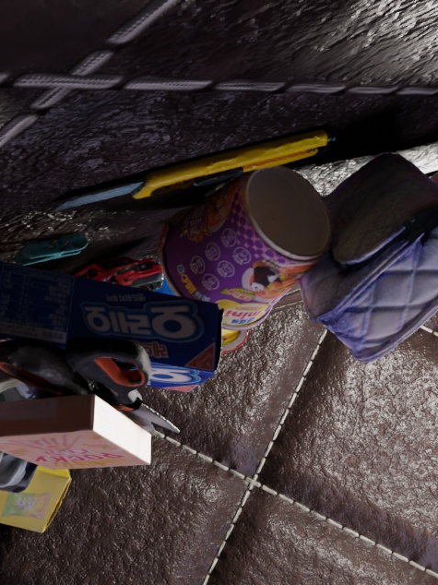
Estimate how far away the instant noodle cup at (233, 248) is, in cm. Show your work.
Endpoints: (180, 296), (301, 175)
True size ≈ 13.1 cm
Size in pixels = √((301 - 180)² + (296 - 175)²) = 171 px
Focal length ≈ 850 px
Depth = focal length × true size / size in pixels = 850 × 13.1 / 171 = 65.1 cm
